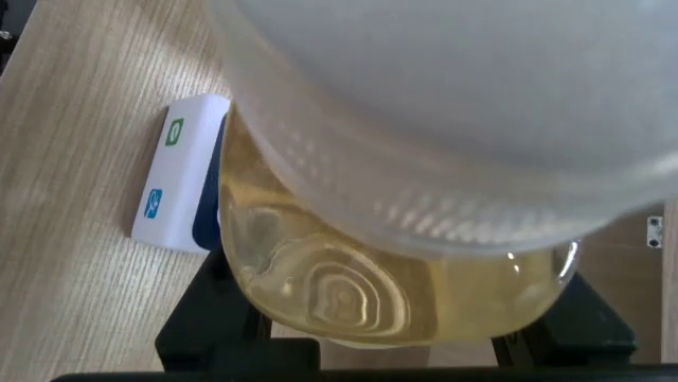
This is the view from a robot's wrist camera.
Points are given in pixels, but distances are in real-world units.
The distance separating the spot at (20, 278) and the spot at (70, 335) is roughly 4.2 cm.
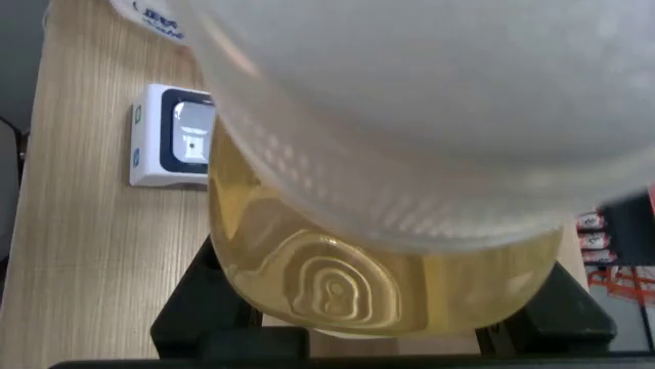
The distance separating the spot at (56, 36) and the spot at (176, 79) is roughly 11.3 cm.
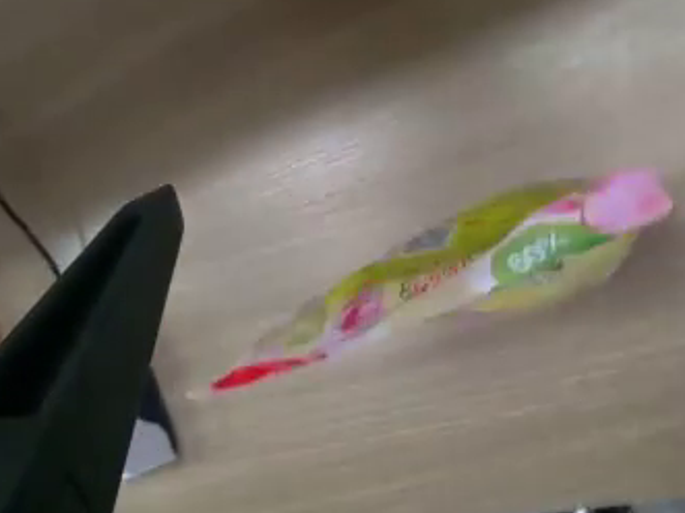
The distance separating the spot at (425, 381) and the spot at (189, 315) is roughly 18.5 cm.
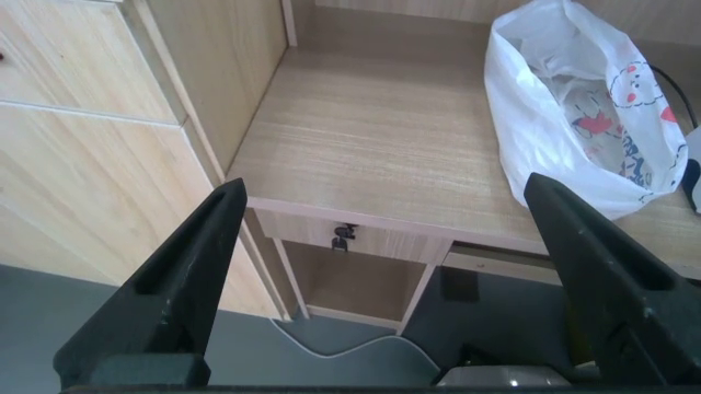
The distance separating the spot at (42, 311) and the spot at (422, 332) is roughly 111.7 cm.
